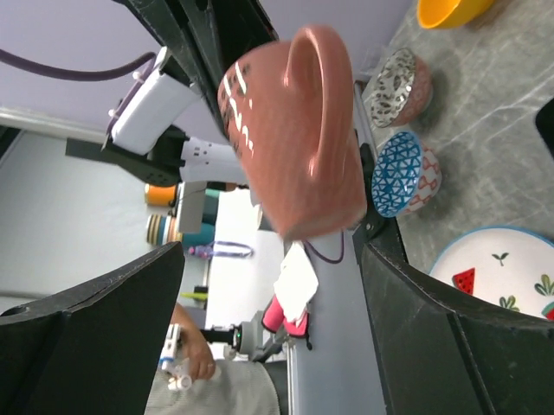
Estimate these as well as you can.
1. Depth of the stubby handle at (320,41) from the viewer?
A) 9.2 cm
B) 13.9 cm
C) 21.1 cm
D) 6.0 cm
B) 13.9 cm
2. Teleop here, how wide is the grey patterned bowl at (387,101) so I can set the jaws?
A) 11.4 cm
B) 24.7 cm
A) 11.4 cm
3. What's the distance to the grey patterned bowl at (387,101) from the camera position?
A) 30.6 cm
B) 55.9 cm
B) 55.9 cm
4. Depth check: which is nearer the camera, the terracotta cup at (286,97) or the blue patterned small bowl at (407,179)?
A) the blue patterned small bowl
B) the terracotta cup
B) the terracotta cup
